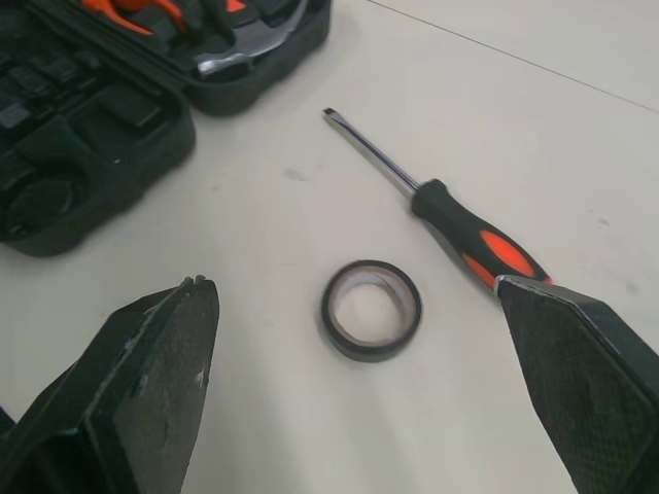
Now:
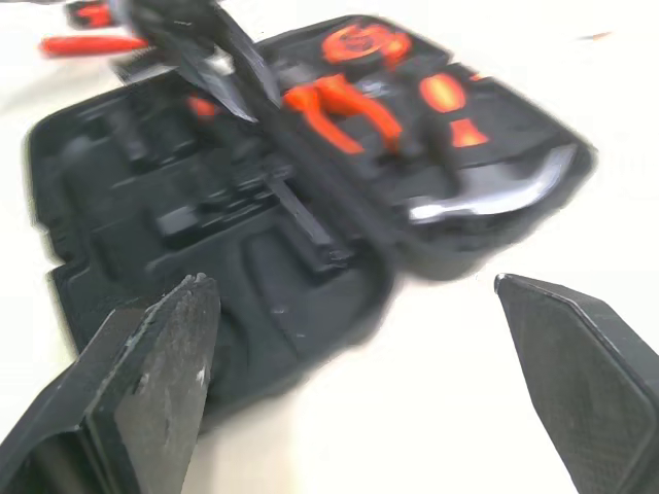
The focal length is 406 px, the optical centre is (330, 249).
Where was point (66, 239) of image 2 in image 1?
out of view
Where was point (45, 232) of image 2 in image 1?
out of view
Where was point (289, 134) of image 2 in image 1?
[91, 30]
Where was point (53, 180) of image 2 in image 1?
out of view
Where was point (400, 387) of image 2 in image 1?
[208, 184]
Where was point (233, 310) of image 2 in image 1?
[75, 163]
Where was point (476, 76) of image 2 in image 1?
out of view
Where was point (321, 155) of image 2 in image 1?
[122, 42]
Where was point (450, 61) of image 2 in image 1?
out of view
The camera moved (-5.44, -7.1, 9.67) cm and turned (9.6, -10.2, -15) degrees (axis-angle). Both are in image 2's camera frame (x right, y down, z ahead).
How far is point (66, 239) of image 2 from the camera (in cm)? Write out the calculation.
In image 1: out of view, so can't triangulate
Estimated depth ≈ 20.9 cm
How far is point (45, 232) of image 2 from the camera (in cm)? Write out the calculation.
In image 1: out of view, so can't triangulate
Estimated depth ≈ 20.9 cm
